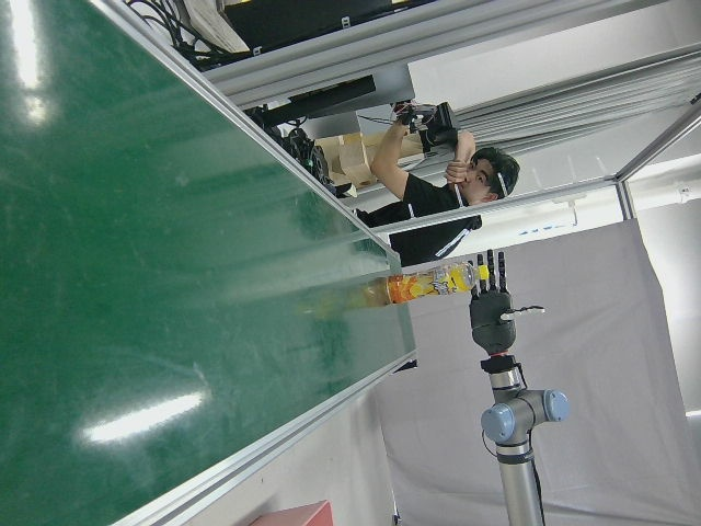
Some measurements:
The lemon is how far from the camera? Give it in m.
I don't see the lemon anywhere in the frame.
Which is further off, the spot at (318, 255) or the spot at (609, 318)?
the spot at (609, 318)
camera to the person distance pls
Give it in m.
~1.87 m
